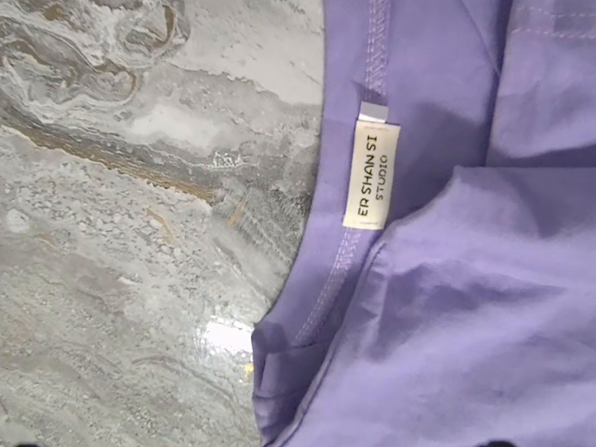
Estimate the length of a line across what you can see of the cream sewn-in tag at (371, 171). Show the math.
True size ≈ 4.0 cm
Edges: (364, 229), (378, 122)
Size in the image = √((378 - 364)² + (229 - 122)²) = 108 px
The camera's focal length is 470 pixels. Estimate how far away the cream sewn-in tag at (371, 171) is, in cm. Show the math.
Distance from the camera = focal length · true size / size in the image = 470 · 4.0 / 108 = 17.4 cm
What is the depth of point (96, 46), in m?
0.184
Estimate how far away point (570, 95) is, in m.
0.171
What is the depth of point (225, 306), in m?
0.207
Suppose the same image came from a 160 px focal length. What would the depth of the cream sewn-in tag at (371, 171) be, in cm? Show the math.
Distance from the camera = focal length · true size / size in the image = 160 · 4.0 / 108 = 5.9 cm
